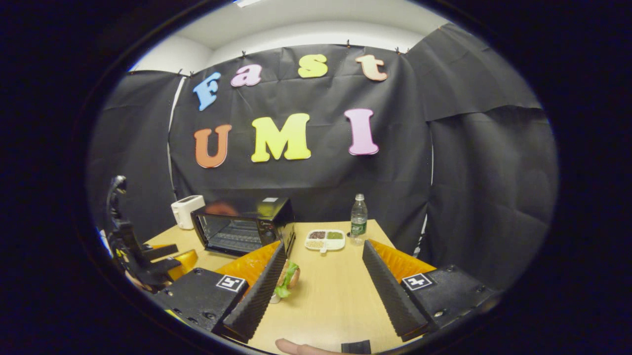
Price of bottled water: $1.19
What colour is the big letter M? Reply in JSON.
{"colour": "yellow"}
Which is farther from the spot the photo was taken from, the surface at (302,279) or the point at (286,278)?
The surface at (302,279)
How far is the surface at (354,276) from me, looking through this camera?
~38.8 cm
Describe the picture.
A fisheye view shows two gripper jaws over a wooden table holding a dark oven-like appliance, a divided tray and a bottle, with colourful letters on a black curtain behind.
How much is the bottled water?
It costs $1.19.
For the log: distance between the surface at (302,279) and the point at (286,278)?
~13.4 cm
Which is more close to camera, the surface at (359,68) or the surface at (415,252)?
The surface at (359,68)
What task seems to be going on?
A gripper seems to be about to handle items on a tabletop.
